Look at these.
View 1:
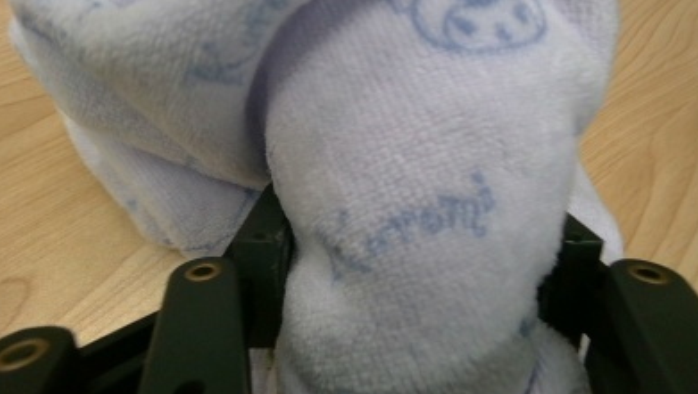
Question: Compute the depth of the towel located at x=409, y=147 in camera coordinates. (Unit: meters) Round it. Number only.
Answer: 0.06

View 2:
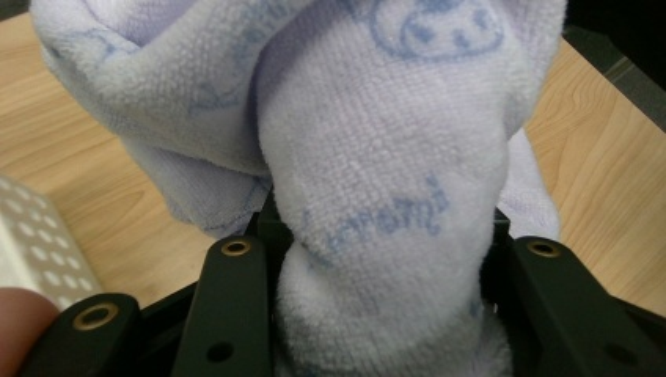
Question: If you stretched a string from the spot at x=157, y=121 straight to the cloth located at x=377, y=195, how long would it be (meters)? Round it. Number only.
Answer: 0.04

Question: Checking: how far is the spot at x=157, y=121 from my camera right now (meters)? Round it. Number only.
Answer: 0.07

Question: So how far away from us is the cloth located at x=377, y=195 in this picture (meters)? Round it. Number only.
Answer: 0.06

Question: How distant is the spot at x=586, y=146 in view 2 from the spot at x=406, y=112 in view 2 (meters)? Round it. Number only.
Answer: 0.32

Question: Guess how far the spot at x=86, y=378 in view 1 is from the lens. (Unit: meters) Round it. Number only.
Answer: 0.06

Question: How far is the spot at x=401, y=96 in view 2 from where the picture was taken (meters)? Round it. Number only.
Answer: 0.06

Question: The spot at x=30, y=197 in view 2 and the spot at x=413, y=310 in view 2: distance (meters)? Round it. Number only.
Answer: 0.23

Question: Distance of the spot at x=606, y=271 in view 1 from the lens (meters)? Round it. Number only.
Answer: 0.07

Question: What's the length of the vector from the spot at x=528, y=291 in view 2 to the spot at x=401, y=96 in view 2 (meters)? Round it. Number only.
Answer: 0.05

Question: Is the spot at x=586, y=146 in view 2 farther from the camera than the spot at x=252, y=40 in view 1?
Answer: Yep.

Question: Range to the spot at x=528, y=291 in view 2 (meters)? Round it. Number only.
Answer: 0.07

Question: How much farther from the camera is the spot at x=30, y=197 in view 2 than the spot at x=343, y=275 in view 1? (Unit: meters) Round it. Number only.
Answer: 0.13

